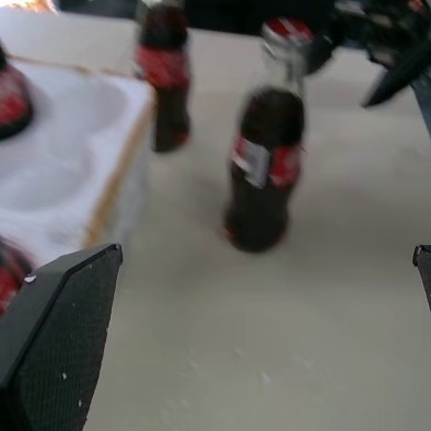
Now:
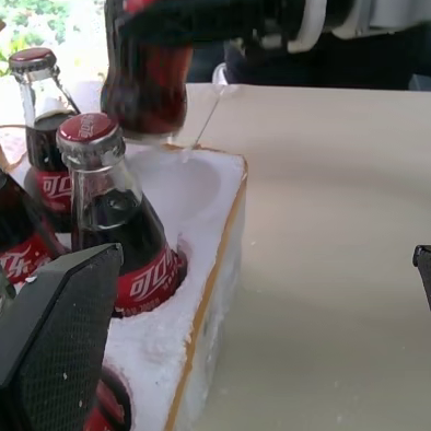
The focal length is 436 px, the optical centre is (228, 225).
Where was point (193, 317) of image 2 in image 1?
[93, 209]
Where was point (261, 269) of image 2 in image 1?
[166, 191]
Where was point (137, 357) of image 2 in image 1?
[42, 239]
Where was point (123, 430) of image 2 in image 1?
hidden
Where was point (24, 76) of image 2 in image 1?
out of view
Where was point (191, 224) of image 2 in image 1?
[96, 137]
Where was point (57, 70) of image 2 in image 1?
out of view
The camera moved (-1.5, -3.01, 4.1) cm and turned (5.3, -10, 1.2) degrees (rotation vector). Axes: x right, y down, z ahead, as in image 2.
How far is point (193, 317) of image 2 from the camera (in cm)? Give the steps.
In image 1: (93, 209)
Lens distortion: small
Corrected for the turn = (93, 209) rotated by (-5.3, 10, -1.2) degrees = (173, 251)
Parallax in y = 251 − 317 = -66 px
Pixels from centre = 251 − 225 = 26 px
Depth = (focal length × move down − pixels from centre × move ahead) / parallax = (436 × (-3.01) − 26 × 4.1) / (-66) = (-1312.36 − 106.6) / (-66) = -1418.96 / (-66) = 21.5 cm
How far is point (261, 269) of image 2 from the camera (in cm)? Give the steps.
In image 1: (166, 191)
Lens distortion: small
Corrected for the turn = (166, 191) rotated by (-5.3, 10, -1.2) degrees = (242, 232)
Parallax in y = 232 − 269 = -37 px
Pixels from centre = 232 − 225 = 7 px
Depth = (focal length × move down − pixels from centre × move ahead) / parallax = (436 × (-3.01) − 7 × 4.1) / (-37) = (-1312.36 − 28.7) / (-37) = -1341.06 / (-37) = 36.2 cm
